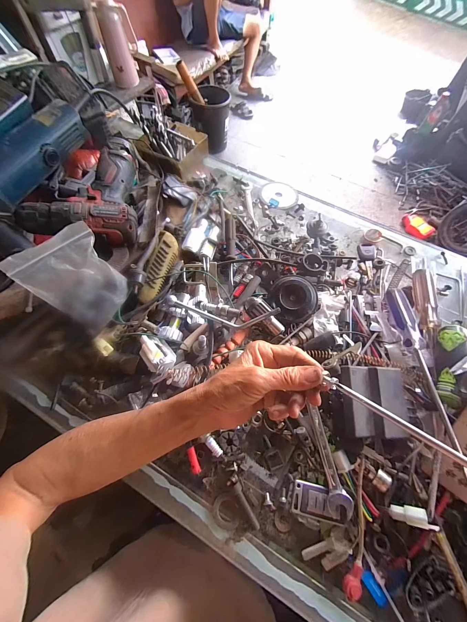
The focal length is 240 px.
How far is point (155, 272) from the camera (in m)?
0.360
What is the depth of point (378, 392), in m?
0.269
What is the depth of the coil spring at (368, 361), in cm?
32.6
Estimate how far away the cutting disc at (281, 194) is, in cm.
47.8
